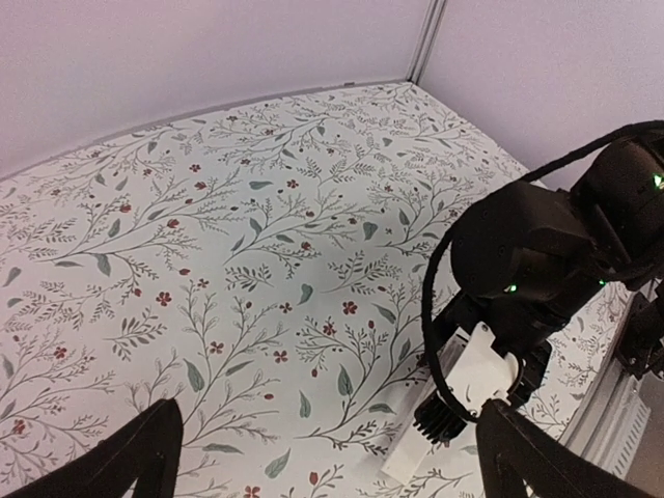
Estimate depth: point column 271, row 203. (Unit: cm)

Its depth is about 45.3 centimetres.

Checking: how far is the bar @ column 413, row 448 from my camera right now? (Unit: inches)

10.4 inches or so.

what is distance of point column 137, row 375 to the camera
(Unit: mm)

About 282 millimetres.

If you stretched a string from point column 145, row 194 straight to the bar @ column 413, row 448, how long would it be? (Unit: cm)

The distance is about 42.7 centimetres.

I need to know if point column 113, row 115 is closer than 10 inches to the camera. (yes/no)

no

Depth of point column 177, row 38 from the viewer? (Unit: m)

About 0.464 metres from the camera.

